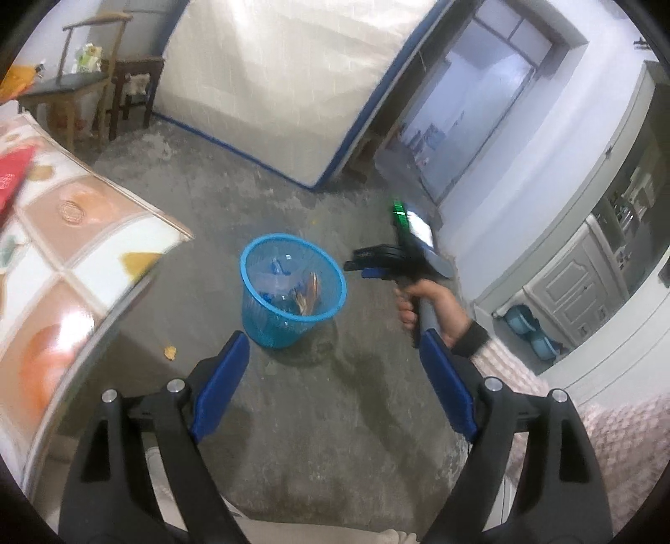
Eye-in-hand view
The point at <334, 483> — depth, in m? Roughly 0.448 m.
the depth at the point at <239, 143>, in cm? Roughly 124.1 cm.
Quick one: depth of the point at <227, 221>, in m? Roughly 0.892 m.
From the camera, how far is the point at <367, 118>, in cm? Roughly 115.6 cm.
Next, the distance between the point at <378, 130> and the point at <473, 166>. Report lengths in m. Roughly 0.957 m.
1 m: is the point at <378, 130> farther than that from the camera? Yes.
